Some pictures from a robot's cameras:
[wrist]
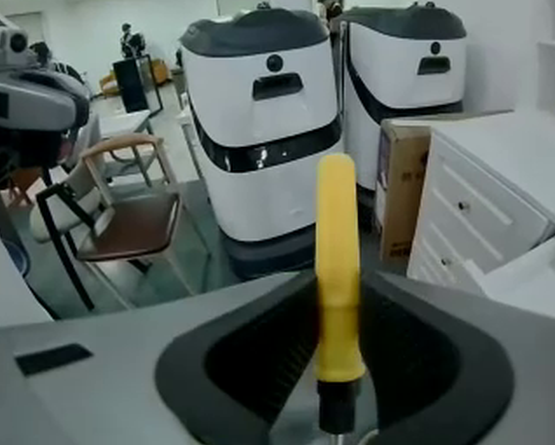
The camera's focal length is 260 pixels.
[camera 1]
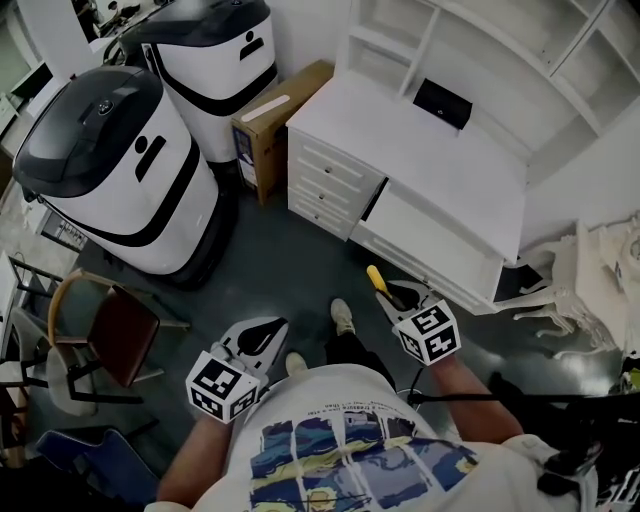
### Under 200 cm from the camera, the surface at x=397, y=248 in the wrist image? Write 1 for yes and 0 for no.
1

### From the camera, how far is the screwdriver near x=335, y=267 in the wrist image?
10.8 cm.

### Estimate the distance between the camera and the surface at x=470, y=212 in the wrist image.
52.0 cm.

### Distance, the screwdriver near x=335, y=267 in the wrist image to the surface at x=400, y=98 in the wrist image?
99.6 cm.

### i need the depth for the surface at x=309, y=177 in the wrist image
98.2 cm.

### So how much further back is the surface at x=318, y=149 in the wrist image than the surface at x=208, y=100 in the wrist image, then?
15.2 cm.

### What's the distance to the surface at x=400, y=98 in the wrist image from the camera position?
85.6 cm.

